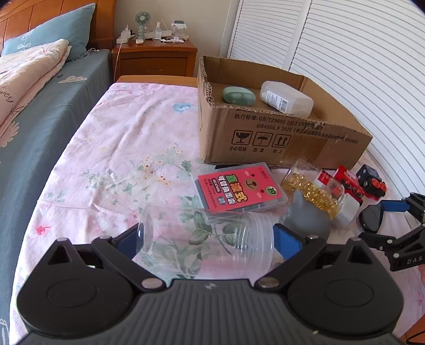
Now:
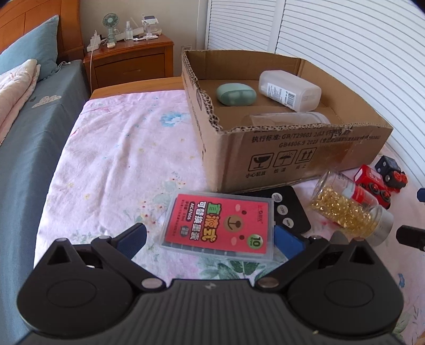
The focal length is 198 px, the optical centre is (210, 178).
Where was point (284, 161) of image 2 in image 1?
[262, 142]
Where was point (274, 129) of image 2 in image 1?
[253, 111]
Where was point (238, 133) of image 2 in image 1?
[224, 108]
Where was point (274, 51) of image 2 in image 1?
[288, 70]
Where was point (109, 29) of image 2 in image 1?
[139, 26]
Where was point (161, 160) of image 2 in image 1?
[167, 134]
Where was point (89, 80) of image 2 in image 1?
[114, 70]
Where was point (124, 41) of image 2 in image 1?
[152, 40]
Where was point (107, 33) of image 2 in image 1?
[138, 29]
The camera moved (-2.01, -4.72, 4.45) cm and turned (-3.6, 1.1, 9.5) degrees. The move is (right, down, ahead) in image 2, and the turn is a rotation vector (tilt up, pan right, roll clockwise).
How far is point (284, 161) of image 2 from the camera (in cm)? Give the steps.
Same point in image 1: (262, 142)
Lens distortion: too large to triangulate
Depth by eye: about 16.5 cm
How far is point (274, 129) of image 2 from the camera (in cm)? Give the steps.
Same point in image 1: (253, 111)
Lens distortion: too large to triangulate
Depth by eye: about 13.3 cm
